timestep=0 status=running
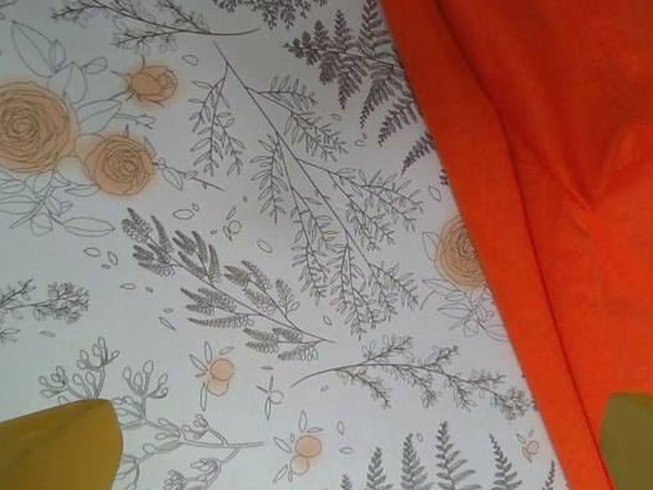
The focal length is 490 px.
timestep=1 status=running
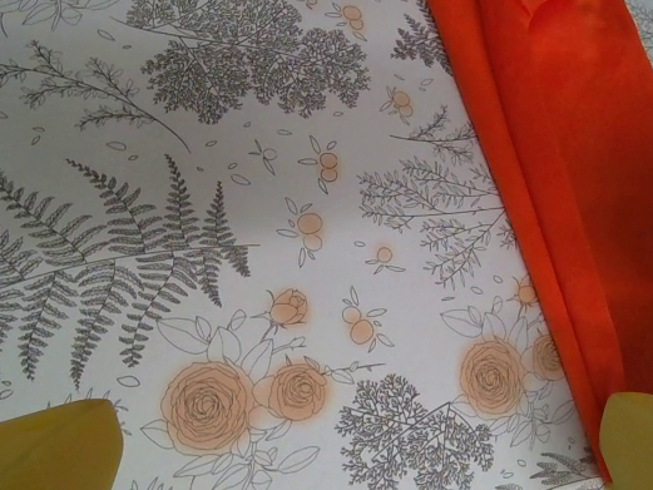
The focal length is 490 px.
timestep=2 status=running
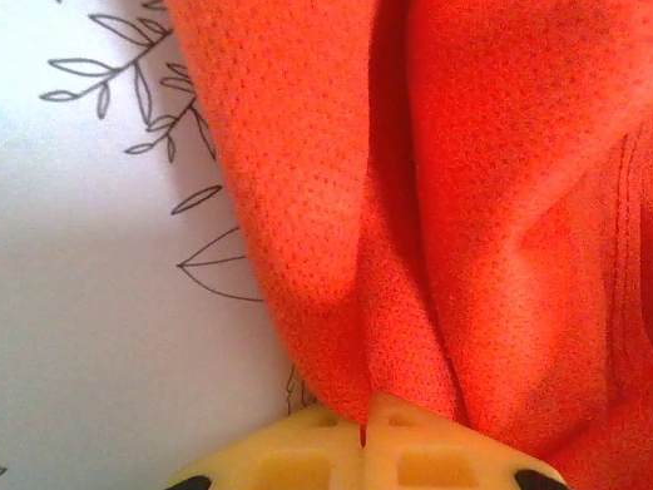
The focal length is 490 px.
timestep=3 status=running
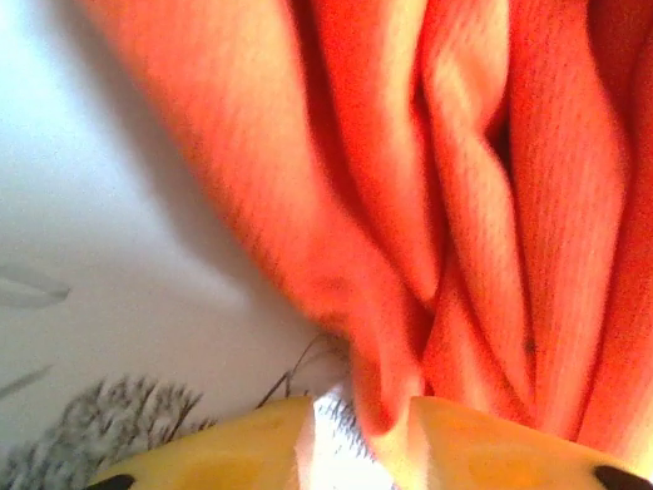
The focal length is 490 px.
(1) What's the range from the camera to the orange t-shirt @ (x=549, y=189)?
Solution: 8 cm
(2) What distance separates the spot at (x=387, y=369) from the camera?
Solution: 9 cm
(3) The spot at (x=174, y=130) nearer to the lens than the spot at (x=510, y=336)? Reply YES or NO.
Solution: YES
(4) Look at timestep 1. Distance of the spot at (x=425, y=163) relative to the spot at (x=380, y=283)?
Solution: 8 cm
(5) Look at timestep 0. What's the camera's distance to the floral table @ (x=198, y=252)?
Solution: 23 cm
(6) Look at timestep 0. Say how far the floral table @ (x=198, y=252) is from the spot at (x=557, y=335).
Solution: 19 cm
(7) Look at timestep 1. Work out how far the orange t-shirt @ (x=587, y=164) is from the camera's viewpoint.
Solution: 29 cm
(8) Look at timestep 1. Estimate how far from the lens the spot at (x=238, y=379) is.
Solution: 23 cm
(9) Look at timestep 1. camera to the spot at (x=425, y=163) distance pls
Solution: 28 cm
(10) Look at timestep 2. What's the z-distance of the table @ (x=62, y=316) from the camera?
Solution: 6 cm
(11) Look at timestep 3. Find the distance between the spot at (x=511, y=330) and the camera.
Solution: 9 cm
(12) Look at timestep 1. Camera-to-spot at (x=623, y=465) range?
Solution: 9 cm
